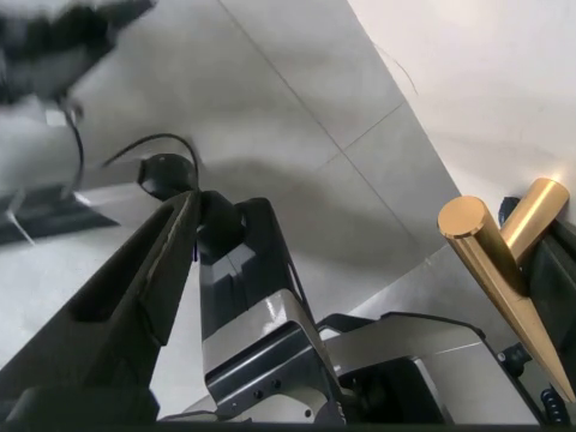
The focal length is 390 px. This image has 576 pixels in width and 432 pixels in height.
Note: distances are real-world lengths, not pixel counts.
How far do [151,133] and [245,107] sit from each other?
6.09 inches

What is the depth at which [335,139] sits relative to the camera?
0.649 m

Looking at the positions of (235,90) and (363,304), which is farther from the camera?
(363,304)

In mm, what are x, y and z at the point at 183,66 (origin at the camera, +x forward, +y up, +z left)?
(582, 217, 151)

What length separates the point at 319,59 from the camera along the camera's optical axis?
58.4 centimetres

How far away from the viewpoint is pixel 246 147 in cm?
64.7

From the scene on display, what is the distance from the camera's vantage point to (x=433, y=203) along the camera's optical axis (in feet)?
2.535

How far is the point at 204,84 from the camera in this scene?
593mm

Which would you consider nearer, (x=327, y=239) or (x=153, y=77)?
(x=153, y=77)

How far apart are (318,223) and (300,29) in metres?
0.357

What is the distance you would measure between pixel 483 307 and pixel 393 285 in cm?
21.3

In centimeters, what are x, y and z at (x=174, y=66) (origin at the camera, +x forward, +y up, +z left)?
(58.3, 21.7, 16.3)

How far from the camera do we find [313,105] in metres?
0.624

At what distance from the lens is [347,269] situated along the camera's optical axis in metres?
0.861

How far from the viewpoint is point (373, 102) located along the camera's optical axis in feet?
2.058

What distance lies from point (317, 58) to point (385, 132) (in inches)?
6.59

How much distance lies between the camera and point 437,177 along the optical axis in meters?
0.733

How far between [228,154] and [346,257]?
346 millimetres

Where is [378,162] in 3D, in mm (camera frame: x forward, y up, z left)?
(687, 95, -162)

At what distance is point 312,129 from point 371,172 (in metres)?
0.142
